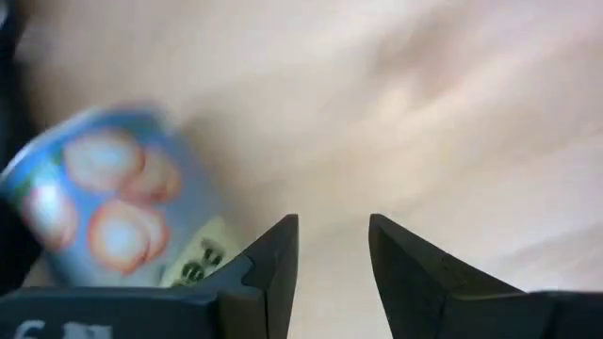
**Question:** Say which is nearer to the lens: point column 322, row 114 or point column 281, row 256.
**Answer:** Point column 281, row 256

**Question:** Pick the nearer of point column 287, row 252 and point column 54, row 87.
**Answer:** Point column 287, row 252

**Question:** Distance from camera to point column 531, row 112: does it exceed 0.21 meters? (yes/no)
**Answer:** No

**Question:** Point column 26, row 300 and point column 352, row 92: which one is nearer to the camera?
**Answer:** Point column 26, row 300

